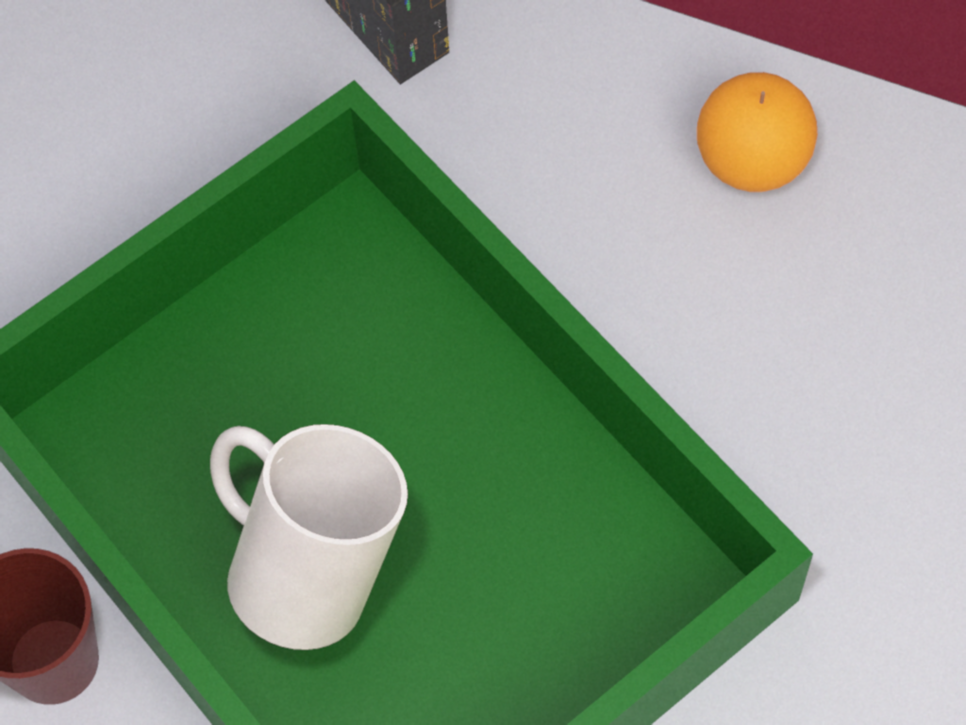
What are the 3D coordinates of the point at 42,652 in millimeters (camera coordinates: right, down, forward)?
(-250, 165, 1246)

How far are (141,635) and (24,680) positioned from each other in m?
0.100

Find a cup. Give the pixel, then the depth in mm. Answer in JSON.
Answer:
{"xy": [45, 627], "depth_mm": 1253}

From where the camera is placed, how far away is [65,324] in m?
1.275

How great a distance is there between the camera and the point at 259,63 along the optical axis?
4.664ft

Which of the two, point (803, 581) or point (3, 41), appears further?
point (3, 41)

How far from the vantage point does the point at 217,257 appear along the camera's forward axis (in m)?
1.339

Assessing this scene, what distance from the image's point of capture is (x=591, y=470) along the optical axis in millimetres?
1288

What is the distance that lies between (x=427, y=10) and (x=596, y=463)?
11.99 inches

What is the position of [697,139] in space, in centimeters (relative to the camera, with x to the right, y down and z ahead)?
(13.2, -13.7, 134.8)

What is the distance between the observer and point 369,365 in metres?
1.321

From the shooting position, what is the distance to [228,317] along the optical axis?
4.390 feet

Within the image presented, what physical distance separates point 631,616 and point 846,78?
0.391 m

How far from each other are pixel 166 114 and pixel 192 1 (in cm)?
8.8

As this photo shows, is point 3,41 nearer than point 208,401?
No

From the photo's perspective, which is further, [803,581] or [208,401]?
[208,401]

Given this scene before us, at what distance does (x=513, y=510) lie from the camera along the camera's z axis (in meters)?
1.278

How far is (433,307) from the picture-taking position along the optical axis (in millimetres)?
1338
